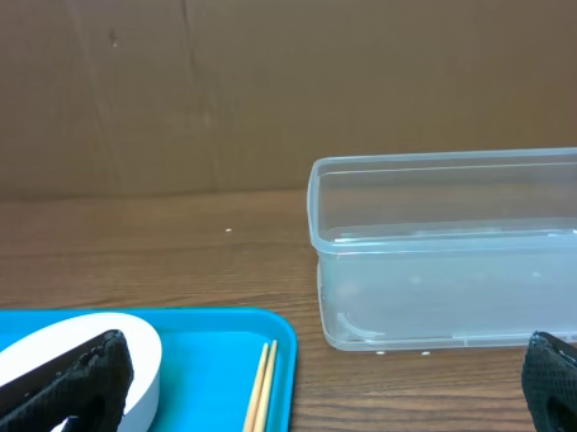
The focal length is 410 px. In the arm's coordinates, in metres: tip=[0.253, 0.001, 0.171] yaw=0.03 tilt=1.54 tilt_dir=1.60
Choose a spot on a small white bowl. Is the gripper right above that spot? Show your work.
Small white bowl: at (62, 336)
Spot straight below the gripper: below the picture
Error right in the picture: about -0.197 m
Error up in the picture: about 0.150 m
Picture right, in the arm's axes = (cos(yaw), sin(yaw)) = (cos(0.03), sin(0.03)) = (1.000, 0.030)
Picture up, in the arm's axes = (-sin(yaw), cos(yaw)) = (-0.030, 1.000)
Move = error right * picture right + error up * picture up = -0.197 * (1.000, 0.030) + 0.150 * (-0.030, 1.000) = (-0.202, 0.144) m
Target = tip + move = (0.253, 0.001) + (-0.202, 0.144) = (0.051, 0.145) m
Length of the move = sqrt((-0.202)^2 + 0.144^2) = 0.248 m
Lined up (within 0.02 m)? 0.248 >= 0.02, so no
